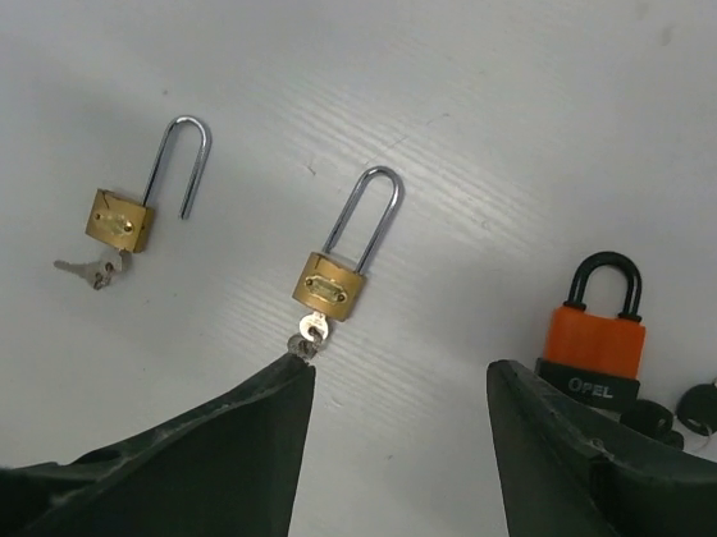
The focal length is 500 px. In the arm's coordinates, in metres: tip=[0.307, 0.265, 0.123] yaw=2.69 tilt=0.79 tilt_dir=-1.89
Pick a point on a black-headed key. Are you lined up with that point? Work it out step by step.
Black-headed key: pixel (707, 398)
Spot straight below the gripper: (430, 321)
Offset right in the image ≈ 0.135 m
Offset up in the image ≈ -0.035 m
Image right, in the arm's axes = (cos(yaw), sin(yaw)) = (cos(2.69), sin(2.69)) = (-0.900, 0.436)
Image up, in the arm's axes = (-sin(yaw), cos(yaw)) = (-0.436, -0.900)
Move = offset right · image right + offset up · image up = 0.135 · (-0.900, 0.436) + (-0.035) · (-0.436, -0.900) = (-0.106, 0.090) m
Target = tip + move = (0.307, 0.265) + (-0.106, 0.090) = (0.201, 0.355) m
Length of the move = √((-0.106)² + 0.090²) = 0.139 m
Lined up (within 0.02 m)? 0.139 ≥ 0.02, so no
